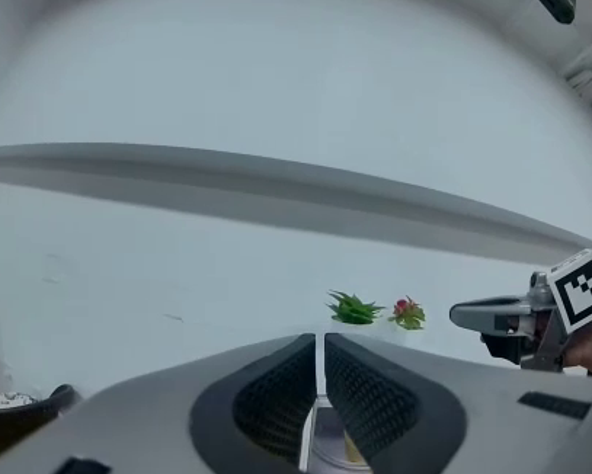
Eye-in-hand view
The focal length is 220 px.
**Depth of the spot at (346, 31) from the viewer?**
About 65.9 cm from the camera.

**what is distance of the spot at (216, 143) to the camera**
The spot at (216, 143) sits about 57.1 cm away.

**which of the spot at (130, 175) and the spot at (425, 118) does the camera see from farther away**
The spot at (130, 175), it's more distant.

